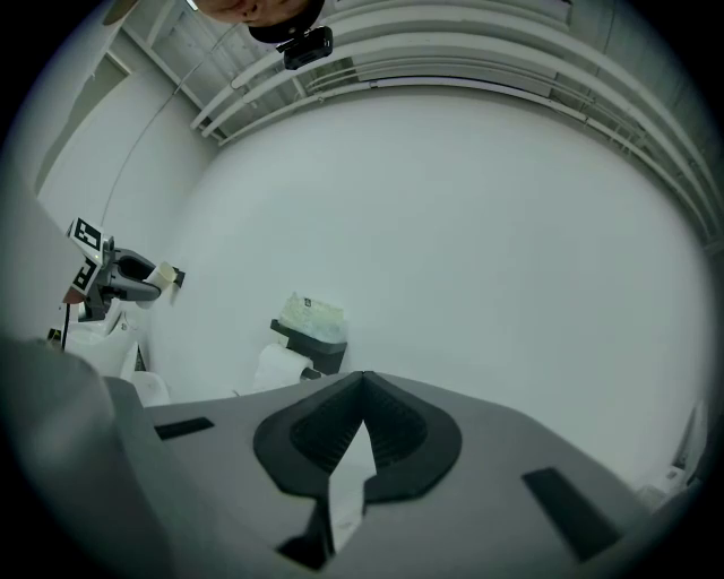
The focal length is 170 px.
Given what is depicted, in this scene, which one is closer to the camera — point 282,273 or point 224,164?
point 282,273

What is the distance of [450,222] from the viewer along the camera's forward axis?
1.329 feet

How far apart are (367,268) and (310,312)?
0.178 metres

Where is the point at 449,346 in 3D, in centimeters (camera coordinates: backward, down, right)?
(-33.7, 12.7, 18.5)

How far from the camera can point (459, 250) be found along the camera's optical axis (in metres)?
0.381

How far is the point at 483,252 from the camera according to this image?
0.363 meters

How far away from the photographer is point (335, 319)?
40.4cm

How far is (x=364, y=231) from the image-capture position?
0.469 meters

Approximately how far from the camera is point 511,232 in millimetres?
352

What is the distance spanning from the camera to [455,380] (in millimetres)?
315

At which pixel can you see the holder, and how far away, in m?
(311, 343), 0.339 m

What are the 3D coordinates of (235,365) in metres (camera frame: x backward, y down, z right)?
(-0.489, 0.274, -0.451)

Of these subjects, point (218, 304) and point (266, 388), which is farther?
point (218, 304)

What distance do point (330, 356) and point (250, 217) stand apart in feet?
2.363

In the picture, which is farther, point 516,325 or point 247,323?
point 247,323

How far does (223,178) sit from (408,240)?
5.302 feet

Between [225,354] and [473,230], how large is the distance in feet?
2.967

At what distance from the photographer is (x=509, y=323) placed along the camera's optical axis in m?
0.309
